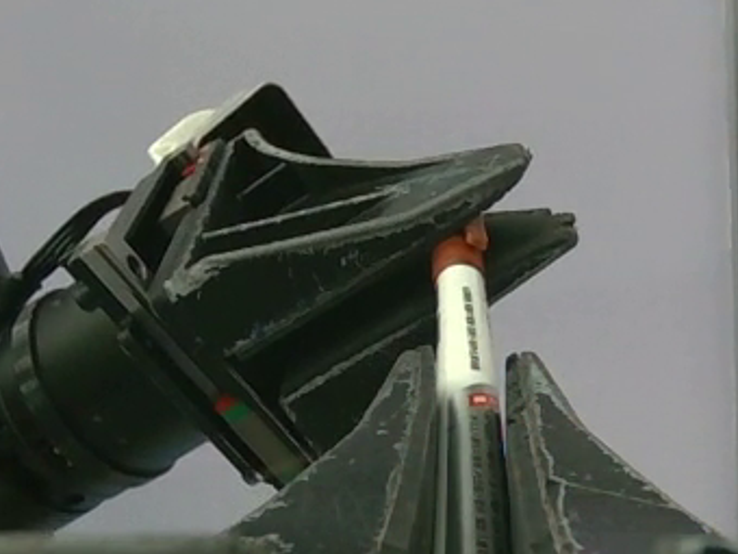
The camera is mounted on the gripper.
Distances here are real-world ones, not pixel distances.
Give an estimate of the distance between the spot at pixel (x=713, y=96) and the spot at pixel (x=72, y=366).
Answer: 78cm
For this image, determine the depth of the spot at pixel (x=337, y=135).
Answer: 75cm
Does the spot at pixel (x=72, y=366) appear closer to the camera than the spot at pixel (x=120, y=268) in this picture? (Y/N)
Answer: N
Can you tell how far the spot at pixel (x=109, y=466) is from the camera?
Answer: 25cm
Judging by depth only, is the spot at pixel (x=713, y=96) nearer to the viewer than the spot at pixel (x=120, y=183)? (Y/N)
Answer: N
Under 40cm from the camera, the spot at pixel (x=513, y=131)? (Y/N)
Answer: N
